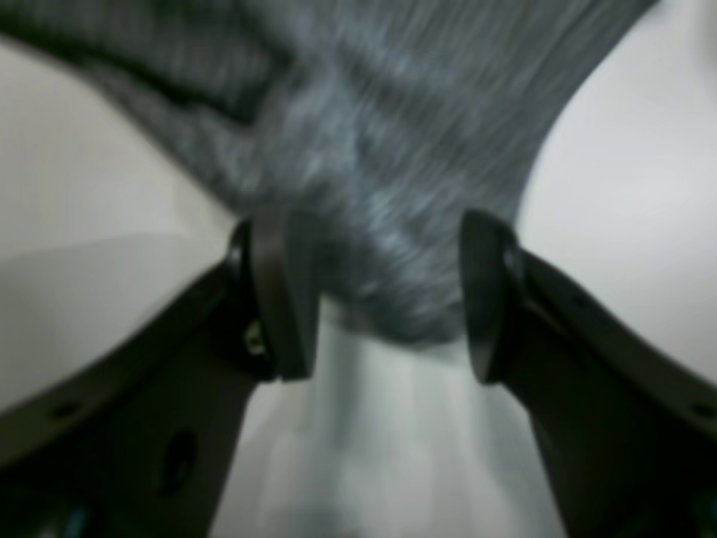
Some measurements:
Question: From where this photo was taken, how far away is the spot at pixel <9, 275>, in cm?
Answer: around 13.3 centimeters

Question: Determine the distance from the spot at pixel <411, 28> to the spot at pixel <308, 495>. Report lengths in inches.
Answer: around 6.6 inches

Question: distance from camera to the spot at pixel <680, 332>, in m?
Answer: around 0.173 meters

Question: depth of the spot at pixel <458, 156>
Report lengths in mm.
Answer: around 143 millimeters

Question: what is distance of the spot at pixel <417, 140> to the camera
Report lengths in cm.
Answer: around 14.1 centimeters

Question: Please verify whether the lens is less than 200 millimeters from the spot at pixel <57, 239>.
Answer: yep

